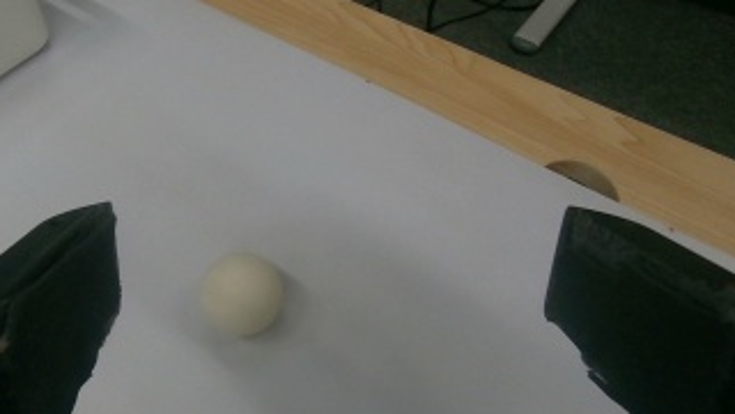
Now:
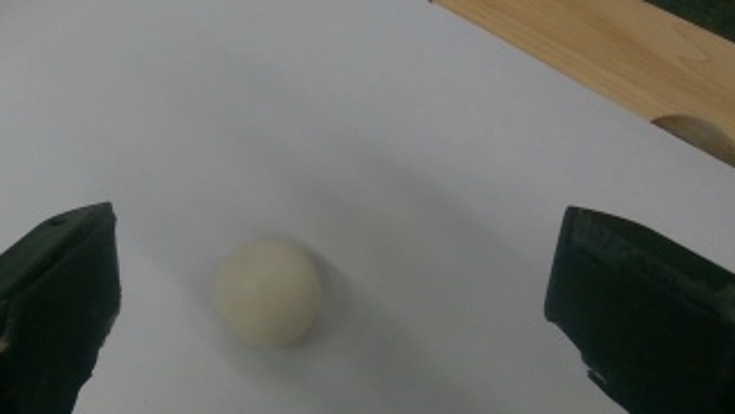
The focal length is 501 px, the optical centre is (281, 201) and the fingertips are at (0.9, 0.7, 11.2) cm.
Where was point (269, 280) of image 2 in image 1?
[241, 278]
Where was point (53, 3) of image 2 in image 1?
[71, 93]
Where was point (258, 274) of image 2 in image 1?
[232, 275]
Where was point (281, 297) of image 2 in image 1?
[250, 291]
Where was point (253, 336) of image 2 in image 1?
[229, 330]
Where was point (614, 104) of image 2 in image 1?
[512, 153]
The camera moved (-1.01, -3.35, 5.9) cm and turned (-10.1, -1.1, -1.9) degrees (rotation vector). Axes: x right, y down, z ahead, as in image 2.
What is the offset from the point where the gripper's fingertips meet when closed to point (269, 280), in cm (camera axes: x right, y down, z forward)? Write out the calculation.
Match in image 1: (241, 278)
Lens distortion: small
Without the rotation = (241, 278) rotated by (10.1, 1.1, 1.9) degrees = (250, 188)
Shift in y = 188 - 280 = -92 px
Pixels from centre = 188 - 201 = -13 px
Depth = (focal length * move down - pixels from centre * move ahead) / shift = (501 * (-3.35) - (-13) * 5.9) / (-92) = (-1678.35 - (-76.7)) / (-92) = -1601.65 / (-92) = 17.4 cm
Right of the camera = (x - centre x) * depth / focal length = (269 - 281) * 17.4 / 501 = -0.4 cm
Down from the camera = (y - centre y) * depth / focal length = (280 - 201) * 17.4 / 501 = 2.7 cm
From the fingertips = (right, down, depth) - fingertips = (-0.4, 2.7, 17.4) - (0.9, 0.7, 11.2) = (-1.3, 2.0, 6.2) cm
Between the fingers? no
